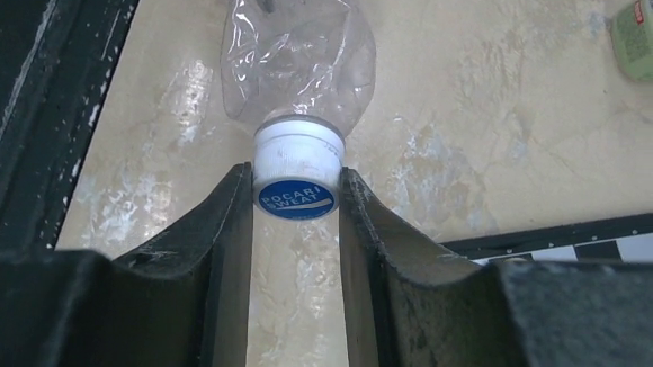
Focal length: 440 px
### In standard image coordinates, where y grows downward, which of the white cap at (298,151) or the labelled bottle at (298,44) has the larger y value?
The white cap.

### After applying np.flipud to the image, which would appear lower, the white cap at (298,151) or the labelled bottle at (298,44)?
The labelled bottle.

